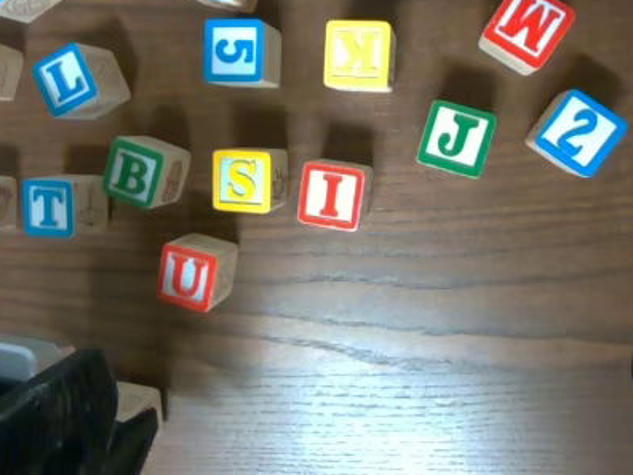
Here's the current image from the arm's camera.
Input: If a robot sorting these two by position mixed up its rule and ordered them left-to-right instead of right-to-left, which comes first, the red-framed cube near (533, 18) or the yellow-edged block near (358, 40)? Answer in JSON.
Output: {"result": "the yellow-edged block"}
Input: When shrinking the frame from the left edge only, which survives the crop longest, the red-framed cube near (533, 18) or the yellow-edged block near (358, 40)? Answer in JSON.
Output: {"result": "the red-framed cube"}
